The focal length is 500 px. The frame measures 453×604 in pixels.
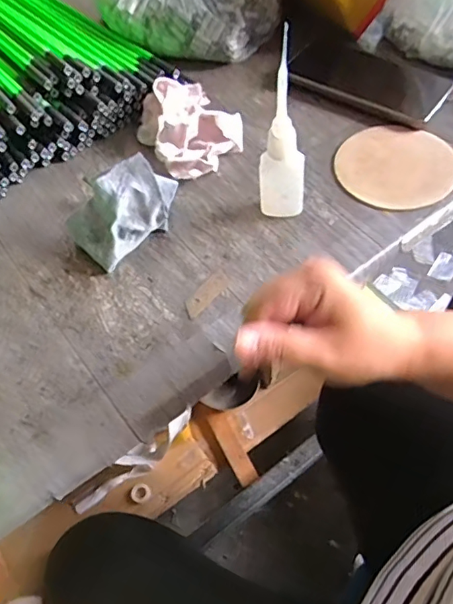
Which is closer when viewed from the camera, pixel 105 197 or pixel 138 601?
pixel 105 197

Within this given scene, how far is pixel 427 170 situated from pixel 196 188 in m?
0.203

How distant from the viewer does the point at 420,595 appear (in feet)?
1.093

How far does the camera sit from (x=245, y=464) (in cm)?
93.6

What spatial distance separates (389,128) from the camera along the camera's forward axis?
47.3 centimetres

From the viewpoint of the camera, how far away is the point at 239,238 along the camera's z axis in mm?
426

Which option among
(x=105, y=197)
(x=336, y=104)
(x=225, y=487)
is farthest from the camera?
(x=225, y=487)

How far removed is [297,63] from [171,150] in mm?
239

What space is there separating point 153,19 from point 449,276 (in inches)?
37.75

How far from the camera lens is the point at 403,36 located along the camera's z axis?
20.79 inches

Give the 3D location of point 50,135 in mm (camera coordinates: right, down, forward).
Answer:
(-160, -147, 479)

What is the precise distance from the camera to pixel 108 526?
1.566 feet

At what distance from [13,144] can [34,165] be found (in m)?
0.023

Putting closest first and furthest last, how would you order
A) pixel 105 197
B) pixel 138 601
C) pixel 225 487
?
1. pixel 105 197
2. pixel 138 601
3. pixel 225 487

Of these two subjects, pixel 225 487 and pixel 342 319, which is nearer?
pixel 342 319

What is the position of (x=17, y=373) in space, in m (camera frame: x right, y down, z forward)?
(-0.155, 0.056, 0.369)

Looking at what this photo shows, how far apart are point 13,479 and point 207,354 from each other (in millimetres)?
154

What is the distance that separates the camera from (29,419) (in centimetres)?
34.6

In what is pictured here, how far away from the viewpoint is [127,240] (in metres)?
0.416

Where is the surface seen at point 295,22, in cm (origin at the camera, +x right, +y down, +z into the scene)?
(7.6, -29.6, 57.2)

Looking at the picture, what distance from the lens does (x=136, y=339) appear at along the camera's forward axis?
37.7cm

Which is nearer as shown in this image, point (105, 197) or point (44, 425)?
point (44, 425)

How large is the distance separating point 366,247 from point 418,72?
0.785 ft
